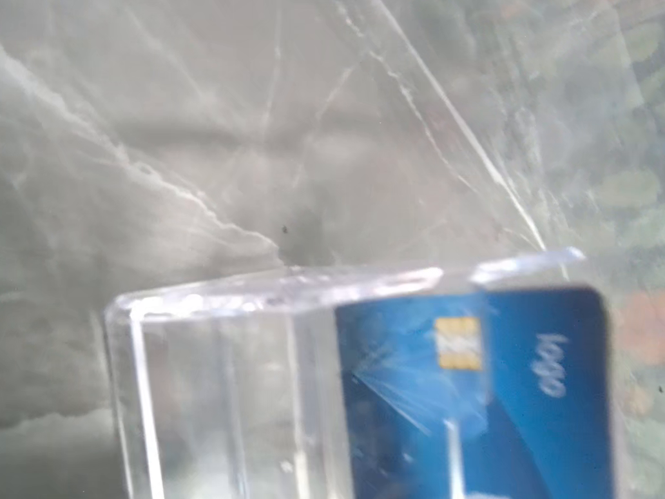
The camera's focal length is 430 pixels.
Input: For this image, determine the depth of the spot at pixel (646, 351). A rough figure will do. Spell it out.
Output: Thirty-nine centimetres.
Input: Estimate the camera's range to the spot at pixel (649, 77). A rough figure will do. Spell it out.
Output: Forty-five centimetres.
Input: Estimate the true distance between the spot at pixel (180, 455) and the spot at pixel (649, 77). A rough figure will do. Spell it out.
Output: Forty-nine centimetres.
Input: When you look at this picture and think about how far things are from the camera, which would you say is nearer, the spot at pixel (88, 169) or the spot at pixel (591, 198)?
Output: The spot at pixel (88, 169).
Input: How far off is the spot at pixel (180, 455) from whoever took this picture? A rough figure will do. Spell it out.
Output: Eleven centimetres.
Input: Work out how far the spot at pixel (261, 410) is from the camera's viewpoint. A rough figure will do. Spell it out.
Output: Twelve centimetres.
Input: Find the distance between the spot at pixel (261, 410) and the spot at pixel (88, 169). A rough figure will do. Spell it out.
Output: Eight centimetres.
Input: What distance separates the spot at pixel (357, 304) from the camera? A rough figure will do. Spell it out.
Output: Twelve centimetres.
